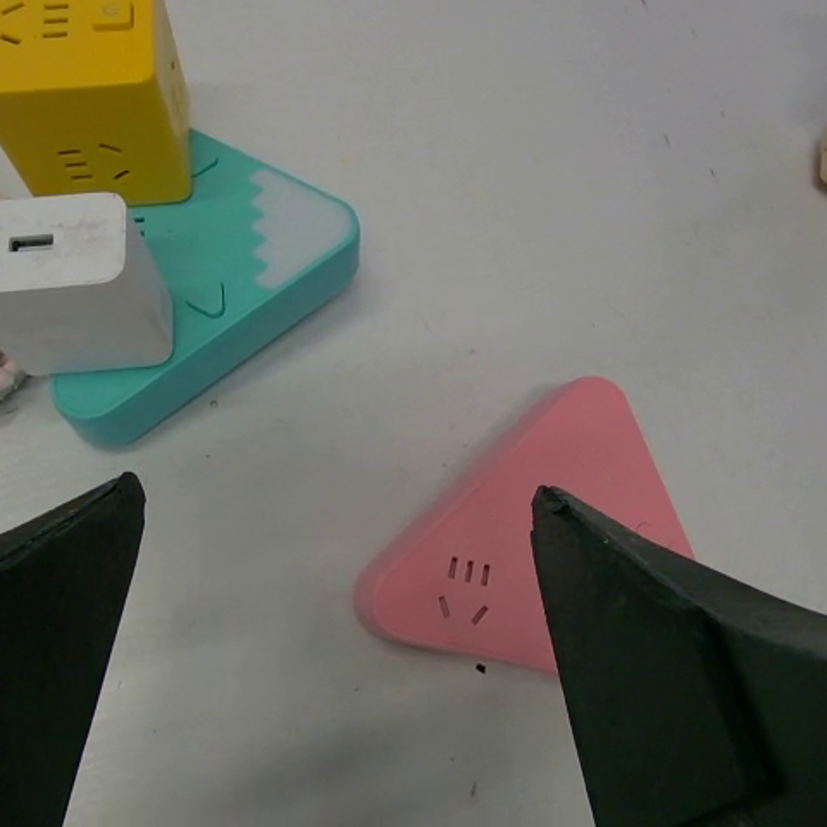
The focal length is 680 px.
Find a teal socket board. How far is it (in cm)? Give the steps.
Position in the image: (252, 254)
Endpoints: (149, 430), (279, 171)
Apparent span = √((279 - 149)² + (430 - 171)²) = 290 px
True span ≈ 11.7 cm
Depth = focal length × true span / apparent span = 680 × 11.7 / 290 = 27.4 cm
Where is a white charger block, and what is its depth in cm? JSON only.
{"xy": [52, 274], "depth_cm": 18.7}
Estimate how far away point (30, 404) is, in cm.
25.7
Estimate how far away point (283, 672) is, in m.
0.246
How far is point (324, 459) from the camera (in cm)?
28.1
